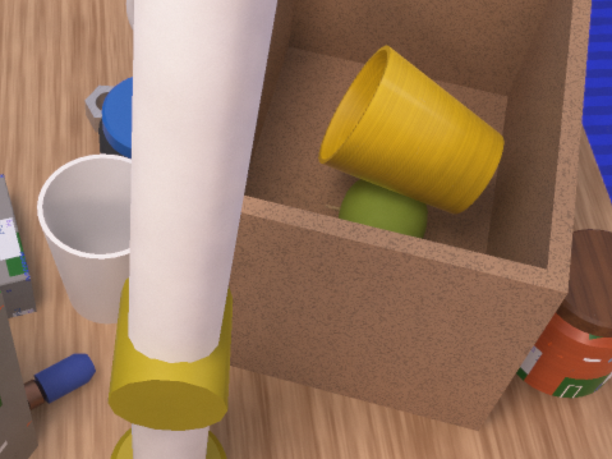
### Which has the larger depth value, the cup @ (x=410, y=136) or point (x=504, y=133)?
point (x=504, y=133)

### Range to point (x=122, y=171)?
63.2 cm

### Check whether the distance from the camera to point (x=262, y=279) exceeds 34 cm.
yes

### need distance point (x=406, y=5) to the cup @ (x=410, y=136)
18.7 cm

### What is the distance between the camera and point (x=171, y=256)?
36.4 cm

